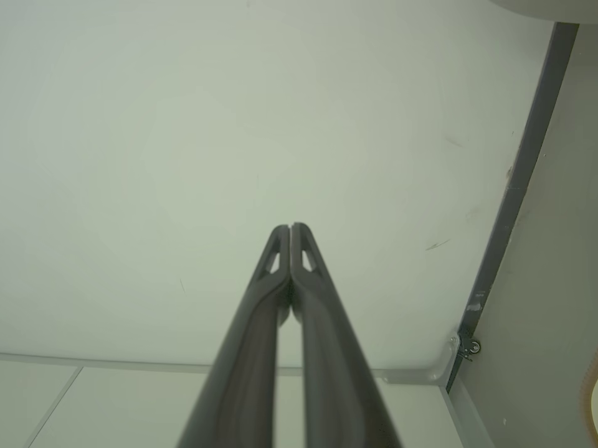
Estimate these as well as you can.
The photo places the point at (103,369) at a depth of 100.1 cm.
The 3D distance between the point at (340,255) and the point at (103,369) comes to 93.2 cm.
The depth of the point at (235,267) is 86.3 cm.
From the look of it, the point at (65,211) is 76.4 cm from the camera.
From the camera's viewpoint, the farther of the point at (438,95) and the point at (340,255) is the point at (340,255).
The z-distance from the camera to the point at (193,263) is 85.2 cm.
